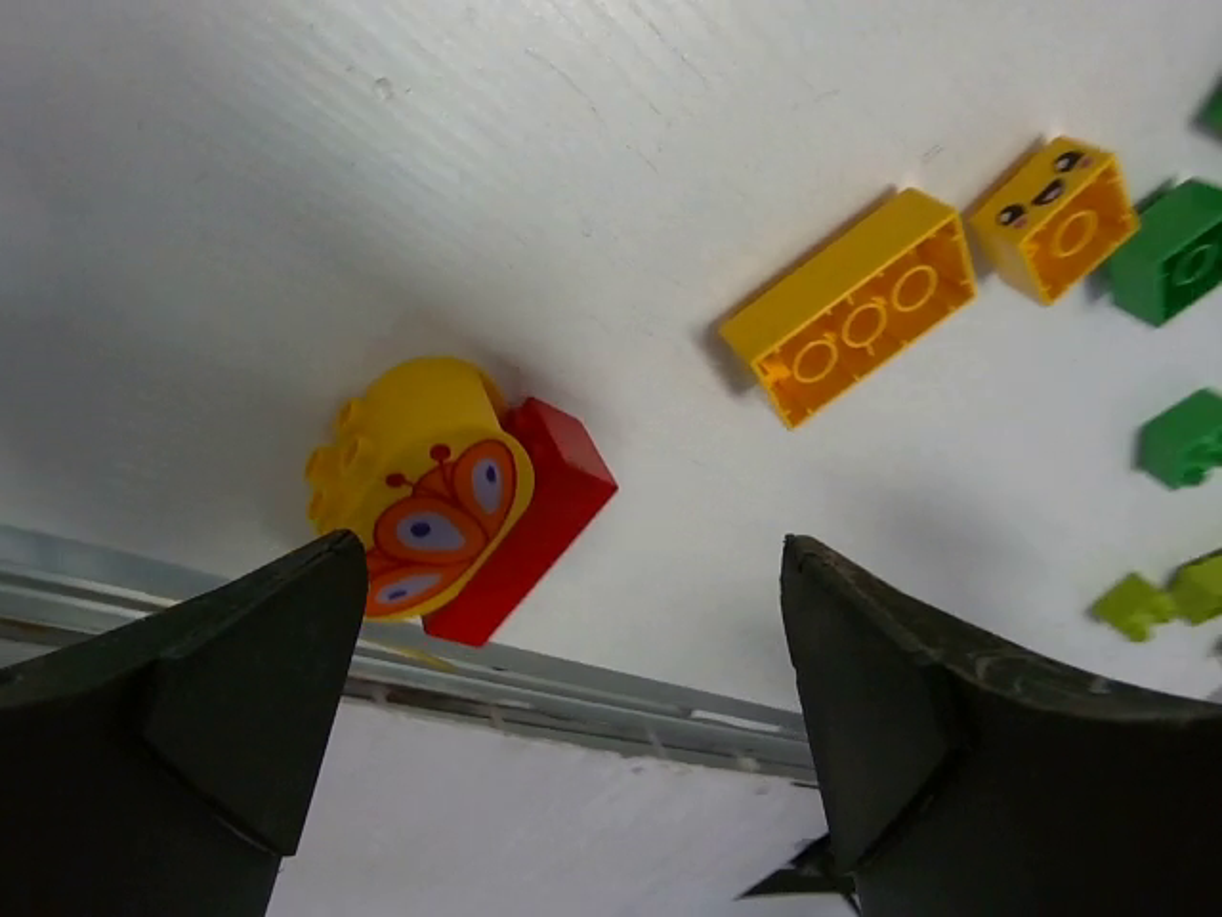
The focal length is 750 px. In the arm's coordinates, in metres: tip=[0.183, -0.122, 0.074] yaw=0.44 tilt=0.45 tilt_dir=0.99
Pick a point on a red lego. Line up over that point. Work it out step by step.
Red lego: pixel (575, 482)
Spot straight below the gripper: (518, 455)
Error right in the image ≈ 0.014 m
Error up in the image ≈ -0.012 m
Image right, in the arm's axes = (cos(yaw), sin(yaw)) = (cos(0.44), sin(0.44)) = (0.905, 0.426)
Image up, in the arm's axes = (-sin(yaw), cos(yaw)) = (-0.426, 0.905)
Move = error right × image right + error up × image up = 0.014 × (0.905, 0.426) + (-0.012) × (-0.426, 0.905) = (0.018, -0.005) m
New position = tip + move = (0.183, -0.122) + (0.018, -0.005) = (0.201, -0.127) m
Distance to move = √(0.018² + (-0.005)²) = 0.019 m
Lined up to begin with (within 0.02 m)? 0.019 < 0.02, so yes
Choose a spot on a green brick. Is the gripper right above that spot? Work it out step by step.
Green brick: pixel (1169, 266)
Spot straight below the gripper: (518, 455)
Error right in the image ≈ 0.216 m
Error up in the image ≈ 0.011 m
Image right, in the arm's axes = (cos(yaw), sin(yaw)) = (cos(0.44), sin(0.44)) = (0.905, 0.426)
Image up, in the arm's axes = (-sin(yaw), cos(yaw)) = (-0.426, 0.905)
Move = error right × image right + error up × image up = 0.216 × (0.905, 0.426) + 0.011 × (-0.426, 0.905) = (0.191, 0.102) m
New position = tip + move = (0.183, -0.122) + (0.191, 0.102) = (0.374, -0.020) m
Distance to move = √(0.191² + 0.102²) = 0.217 m
Lined up (within 0.02 m)? 0.217 ≥ 0.02, so no
